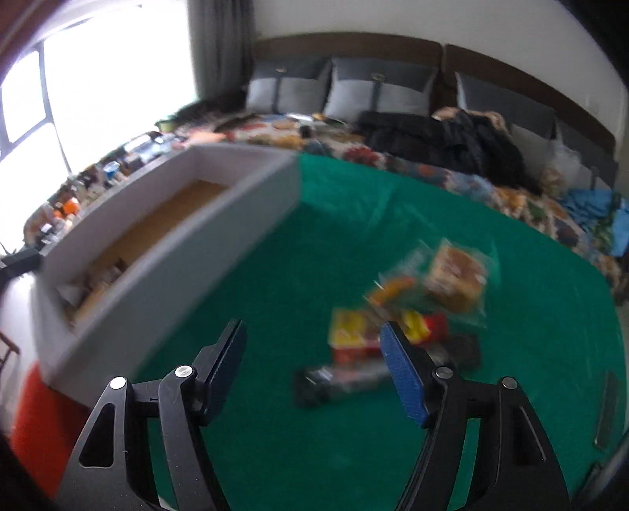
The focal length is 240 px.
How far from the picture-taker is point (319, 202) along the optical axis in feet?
1.45

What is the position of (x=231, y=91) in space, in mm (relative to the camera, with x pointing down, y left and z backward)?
(-1218, 568, -1366)

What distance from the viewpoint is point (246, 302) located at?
0.29 m

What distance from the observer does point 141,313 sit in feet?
0.70

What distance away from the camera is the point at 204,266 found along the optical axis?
11.11 inches

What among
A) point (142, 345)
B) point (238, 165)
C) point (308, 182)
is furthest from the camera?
point (308, 182)

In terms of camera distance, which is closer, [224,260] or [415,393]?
[415,393]

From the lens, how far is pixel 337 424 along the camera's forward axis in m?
0.19

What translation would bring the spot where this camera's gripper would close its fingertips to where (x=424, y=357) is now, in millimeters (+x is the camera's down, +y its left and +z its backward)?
(0, -42, 50)

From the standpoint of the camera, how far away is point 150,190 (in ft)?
1.41

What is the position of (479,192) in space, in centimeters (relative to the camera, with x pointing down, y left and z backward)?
(-23.1, -56.9, -64.8)

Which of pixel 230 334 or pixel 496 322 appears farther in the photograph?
pixel 496 322

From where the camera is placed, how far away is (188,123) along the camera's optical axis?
3.994ft

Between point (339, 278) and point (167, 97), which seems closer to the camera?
point (339, 278)

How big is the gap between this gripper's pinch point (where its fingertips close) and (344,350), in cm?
12.2

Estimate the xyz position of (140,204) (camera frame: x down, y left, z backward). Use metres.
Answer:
(-0.121, 0.368, -0.418)

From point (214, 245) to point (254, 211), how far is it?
8.1 centimetres

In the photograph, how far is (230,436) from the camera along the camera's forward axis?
0.595ft

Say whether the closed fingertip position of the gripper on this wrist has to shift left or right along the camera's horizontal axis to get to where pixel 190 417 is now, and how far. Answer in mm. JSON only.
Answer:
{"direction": "left", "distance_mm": 35}

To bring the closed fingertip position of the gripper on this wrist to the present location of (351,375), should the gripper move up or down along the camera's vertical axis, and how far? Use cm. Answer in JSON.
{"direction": "down", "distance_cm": 7.4}

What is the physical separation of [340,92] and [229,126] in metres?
0.62

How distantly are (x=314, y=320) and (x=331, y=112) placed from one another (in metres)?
1.22

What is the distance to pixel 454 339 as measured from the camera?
0.710ft

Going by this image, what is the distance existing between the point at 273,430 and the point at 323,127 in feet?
3.49

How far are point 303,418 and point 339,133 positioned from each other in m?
1.05

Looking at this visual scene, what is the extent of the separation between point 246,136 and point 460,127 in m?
0.93

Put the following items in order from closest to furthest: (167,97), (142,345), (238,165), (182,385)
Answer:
(182,385) < (142,345) < (238,165) < (167,97)
